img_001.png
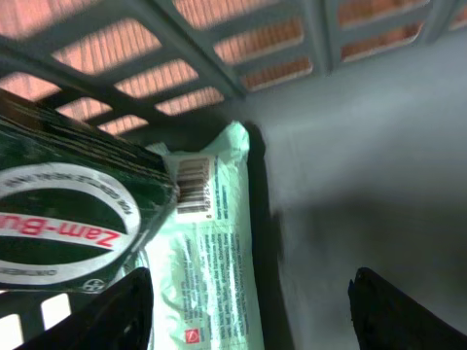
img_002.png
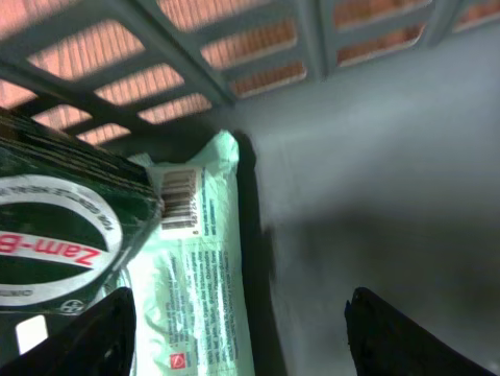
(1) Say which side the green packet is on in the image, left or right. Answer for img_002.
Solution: Left.
